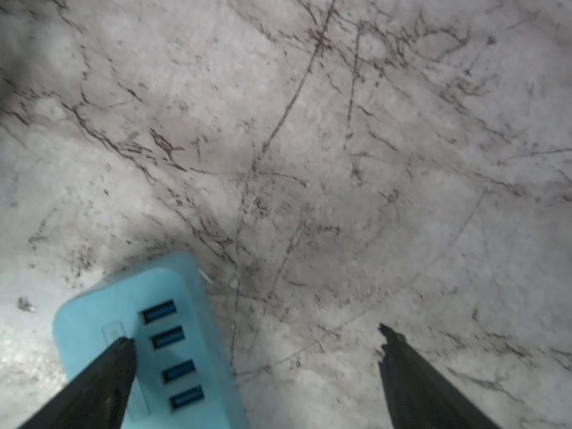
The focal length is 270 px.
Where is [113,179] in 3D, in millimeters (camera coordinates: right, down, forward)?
(-78, -15, 116)

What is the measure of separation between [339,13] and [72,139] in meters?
0.140

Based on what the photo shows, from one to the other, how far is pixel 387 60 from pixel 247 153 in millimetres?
86

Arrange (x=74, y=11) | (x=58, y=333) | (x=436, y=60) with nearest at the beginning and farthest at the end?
(x=58, y=333) < (x=74, y=11) < (x=436, y=60)

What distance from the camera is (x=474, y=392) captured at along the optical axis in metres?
0.157

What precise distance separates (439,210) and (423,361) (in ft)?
0.282

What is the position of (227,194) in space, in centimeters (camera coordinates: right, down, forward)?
(-2.9, -0.9, 12.7)

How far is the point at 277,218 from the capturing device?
0.133 metres

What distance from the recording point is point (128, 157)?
117mm

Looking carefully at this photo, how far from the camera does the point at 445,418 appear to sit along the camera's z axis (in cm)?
7.0

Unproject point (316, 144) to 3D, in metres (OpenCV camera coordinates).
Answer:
(0.014, -0.033, 0.136)

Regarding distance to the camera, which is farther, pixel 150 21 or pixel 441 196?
pixel 441 196

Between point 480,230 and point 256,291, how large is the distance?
123 mm

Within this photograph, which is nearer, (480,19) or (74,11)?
(74,11)

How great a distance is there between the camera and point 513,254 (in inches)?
6.32

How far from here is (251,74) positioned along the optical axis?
0.128 metres

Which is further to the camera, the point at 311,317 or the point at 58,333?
the point at 311,317

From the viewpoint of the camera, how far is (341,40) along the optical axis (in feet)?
0.450

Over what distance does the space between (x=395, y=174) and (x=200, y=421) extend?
13.3cm

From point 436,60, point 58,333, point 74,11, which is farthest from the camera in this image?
point 436,60

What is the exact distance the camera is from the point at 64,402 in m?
0.062

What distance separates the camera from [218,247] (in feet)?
0.418

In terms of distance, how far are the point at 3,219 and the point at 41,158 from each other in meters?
0.029
